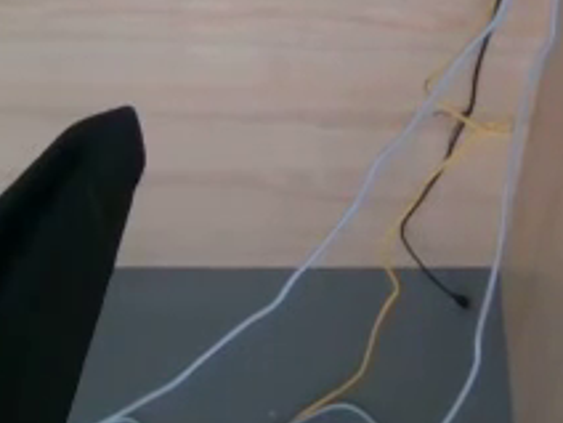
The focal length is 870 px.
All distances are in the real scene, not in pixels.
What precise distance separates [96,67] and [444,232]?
49.9 centimetres

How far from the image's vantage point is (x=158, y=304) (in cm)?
131.1

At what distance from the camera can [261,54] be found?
101.1 cm

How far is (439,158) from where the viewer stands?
1109 millimetres

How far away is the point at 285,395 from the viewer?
1.206 meters

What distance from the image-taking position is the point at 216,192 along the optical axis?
3.960 ft

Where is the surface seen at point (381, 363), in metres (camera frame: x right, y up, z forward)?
(0.140, -0.205, 1.215)

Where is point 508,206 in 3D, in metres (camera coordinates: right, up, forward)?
(0.302, 0.006, 1.154)

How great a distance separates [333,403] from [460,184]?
33.0 cm

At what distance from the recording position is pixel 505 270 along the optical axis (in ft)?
3.944

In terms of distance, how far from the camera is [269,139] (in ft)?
3.665

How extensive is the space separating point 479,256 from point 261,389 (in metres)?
0.350

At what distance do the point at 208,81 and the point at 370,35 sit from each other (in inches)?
7.92

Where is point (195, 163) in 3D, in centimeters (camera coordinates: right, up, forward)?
(-10.3, 6.1, 116.7)

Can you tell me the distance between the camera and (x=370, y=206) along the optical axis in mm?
1194

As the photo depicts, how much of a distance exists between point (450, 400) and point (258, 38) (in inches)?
21.12

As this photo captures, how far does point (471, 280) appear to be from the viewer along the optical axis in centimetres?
127.0

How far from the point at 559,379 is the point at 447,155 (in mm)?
330
